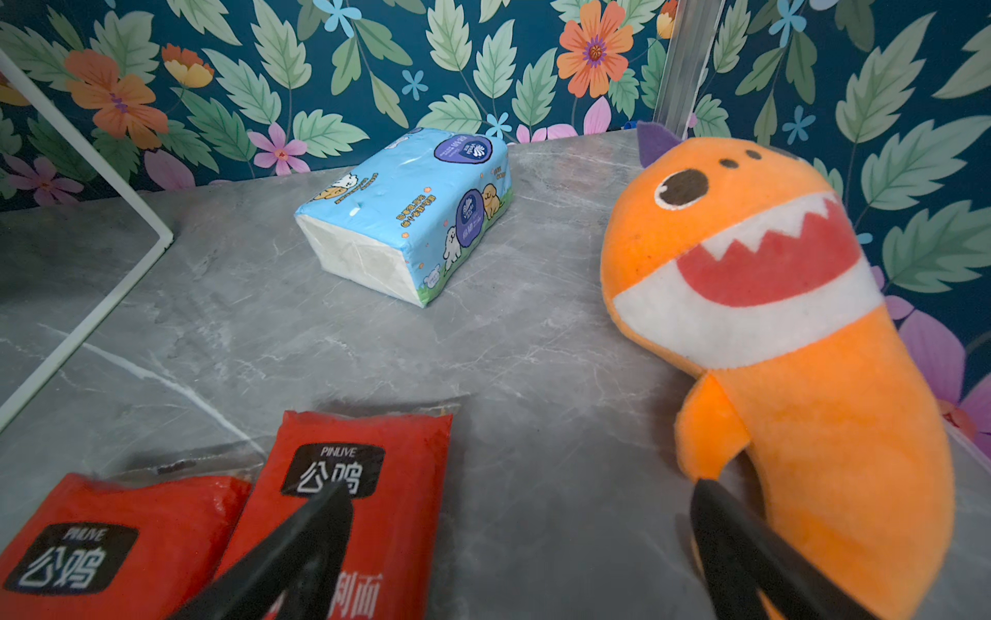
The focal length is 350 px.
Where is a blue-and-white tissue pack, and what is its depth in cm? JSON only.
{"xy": [400, 220], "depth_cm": 21.4}
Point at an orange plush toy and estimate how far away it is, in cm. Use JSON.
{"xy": [738, 282], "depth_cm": 14.2}
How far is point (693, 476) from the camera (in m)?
0.154
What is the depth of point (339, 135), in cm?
40.2
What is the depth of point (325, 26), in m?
0.338
